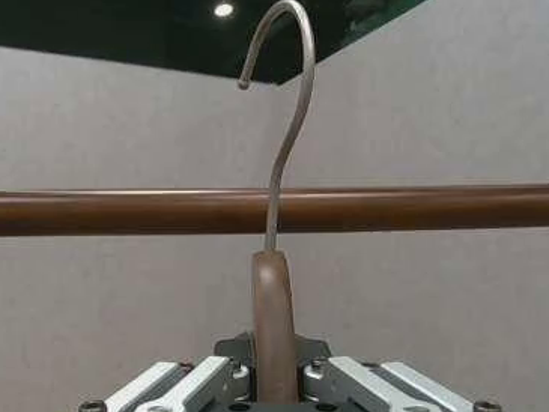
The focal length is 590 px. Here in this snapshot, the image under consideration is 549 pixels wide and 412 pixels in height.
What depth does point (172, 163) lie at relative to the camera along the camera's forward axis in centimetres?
134.4

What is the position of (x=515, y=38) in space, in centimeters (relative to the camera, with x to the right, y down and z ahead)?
(36.5, -25.5, 91.9)

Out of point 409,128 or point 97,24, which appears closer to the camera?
point 409,128

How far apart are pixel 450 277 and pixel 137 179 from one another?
67.0 centimetres

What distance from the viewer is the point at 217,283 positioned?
4.574ft

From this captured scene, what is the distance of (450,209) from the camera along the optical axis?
308 millimetres

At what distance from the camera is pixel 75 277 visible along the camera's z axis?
3.934 ft

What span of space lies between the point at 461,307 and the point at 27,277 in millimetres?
817

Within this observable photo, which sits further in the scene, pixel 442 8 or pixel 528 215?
pixel 442 8

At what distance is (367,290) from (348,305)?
76 mm

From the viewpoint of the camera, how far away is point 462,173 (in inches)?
39.46

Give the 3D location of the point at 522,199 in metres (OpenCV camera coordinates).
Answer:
(0.135, -0.003, 0.328)

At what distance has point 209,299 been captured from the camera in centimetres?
135.7

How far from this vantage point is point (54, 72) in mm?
1227

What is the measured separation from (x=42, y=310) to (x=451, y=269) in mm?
784

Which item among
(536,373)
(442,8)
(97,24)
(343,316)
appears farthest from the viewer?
(97,24)

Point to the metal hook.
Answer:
(306, 83)

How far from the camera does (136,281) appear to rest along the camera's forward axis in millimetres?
1266
